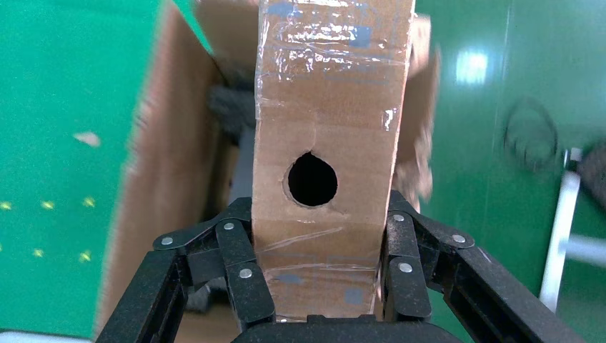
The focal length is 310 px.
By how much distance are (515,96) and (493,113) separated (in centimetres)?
4.7

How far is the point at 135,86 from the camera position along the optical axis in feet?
1.563

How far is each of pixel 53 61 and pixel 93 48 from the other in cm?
6.3

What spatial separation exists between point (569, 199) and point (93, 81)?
2.609 feet

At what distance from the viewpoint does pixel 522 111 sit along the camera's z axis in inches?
20.23

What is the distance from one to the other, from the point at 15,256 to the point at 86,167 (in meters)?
0.177

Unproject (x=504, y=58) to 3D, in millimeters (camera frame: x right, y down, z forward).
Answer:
(328, -191, 509)

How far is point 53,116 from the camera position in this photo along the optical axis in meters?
0.472

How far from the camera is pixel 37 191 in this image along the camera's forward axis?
47.6cm

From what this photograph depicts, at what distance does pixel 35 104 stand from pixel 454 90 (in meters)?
0.656

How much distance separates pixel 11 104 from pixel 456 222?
2.364ft

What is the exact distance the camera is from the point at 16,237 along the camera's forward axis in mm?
478

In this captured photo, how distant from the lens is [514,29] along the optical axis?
50.9cm

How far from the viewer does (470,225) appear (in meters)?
0.518

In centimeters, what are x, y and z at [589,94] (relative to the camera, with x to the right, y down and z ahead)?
(47.8, -13.5, 51.9)

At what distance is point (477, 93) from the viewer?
0.509 m

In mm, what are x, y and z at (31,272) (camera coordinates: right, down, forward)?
(-427, 152, 482)

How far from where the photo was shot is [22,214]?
477mm
